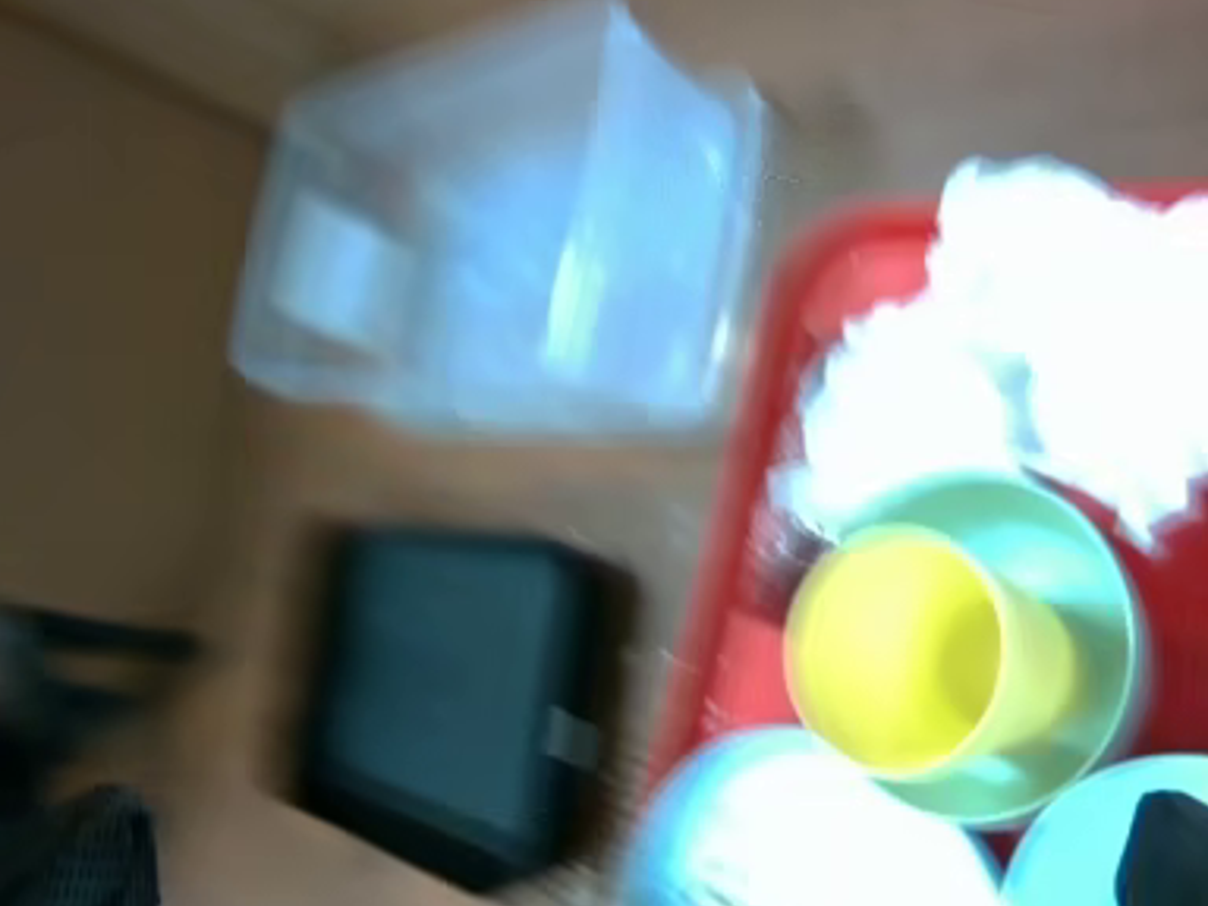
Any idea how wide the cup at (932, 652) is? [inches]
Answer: I'd say 3.3 inches.
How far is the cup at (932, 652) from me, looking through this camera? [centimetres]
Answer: It's roughly 33.3 centimetres from the lens.
